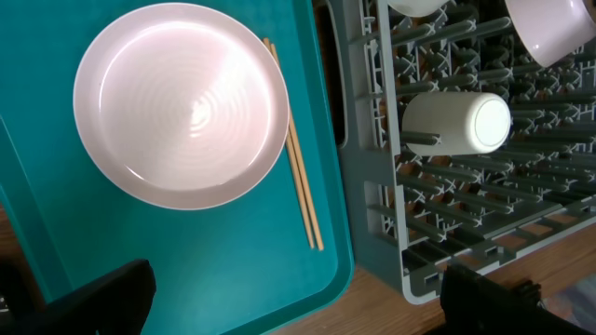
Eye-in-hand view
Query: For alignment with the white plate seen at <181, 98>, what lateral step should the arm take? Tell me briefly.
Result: Approximately 11.2 cm to the left.
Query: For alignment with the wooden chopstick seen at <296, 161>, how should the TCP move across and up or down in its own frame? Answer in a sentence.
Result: It's 0.3 cm to the left and 7.0 cm down.
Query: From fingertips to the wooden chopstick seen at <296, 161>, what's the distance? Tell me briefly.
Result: About 24.7 cm.
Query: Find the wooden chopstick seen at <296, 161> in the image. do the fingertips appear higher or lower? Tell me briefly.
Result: In the image, the fingertips appear lower than the wooden chopstick seen at <296, 161>.
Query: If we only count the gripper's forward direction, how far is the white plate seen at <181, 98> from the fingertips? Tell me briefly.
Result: Around 21.6 cm to go.
